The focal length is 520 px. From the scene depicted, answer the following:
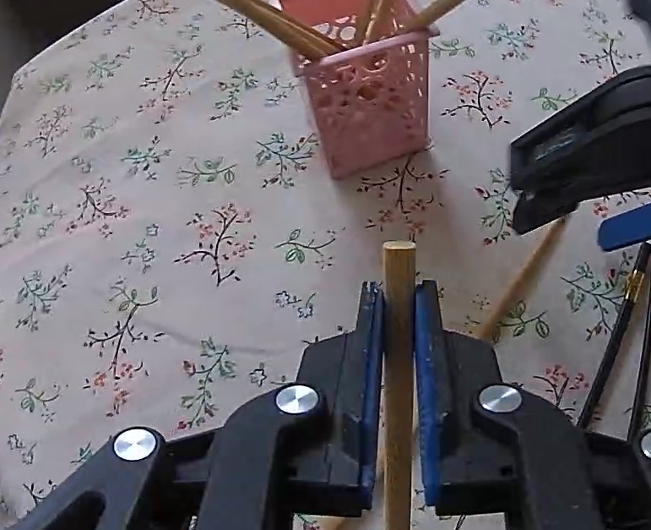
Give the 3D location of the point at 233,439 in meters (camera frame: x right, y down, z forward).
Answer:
(-0.014, 0.027, 0.076)

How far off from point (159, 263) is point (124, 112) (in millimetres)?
151

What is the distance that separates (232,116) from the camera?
37.2 cm

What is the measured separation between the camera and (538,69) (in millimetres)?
345

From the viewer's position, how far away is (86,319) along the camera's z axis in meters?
0.313

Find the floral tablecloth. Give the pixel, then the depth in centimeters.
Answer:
(133, 209), 34.6 centimeters

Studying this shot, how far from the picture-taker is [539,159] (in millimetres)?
177

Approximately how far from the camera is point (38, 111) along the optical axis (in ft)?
1.371

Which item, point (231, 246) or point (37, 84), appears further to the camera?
point (37, 84)

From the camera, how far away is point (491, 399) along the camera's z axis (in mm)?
78

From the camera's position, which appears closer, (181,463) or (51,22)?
(181,463)

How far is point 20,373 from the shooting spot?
0.301 metres

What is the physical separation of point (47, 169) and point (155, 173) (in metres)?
0.112

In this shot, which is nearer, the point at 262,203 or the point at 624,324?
the point at 624,324

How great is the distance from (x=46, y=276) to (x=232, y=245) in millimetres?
145

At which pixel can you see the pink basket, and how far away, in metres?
(374, 99), 0.276 metres

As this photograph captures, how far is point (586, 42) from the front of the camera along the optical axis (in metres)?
0.350

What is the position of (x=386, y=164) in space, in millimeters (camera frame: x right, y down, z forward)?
(39, -65, 331)

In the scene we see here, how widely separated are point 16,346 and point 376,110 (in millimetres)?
286
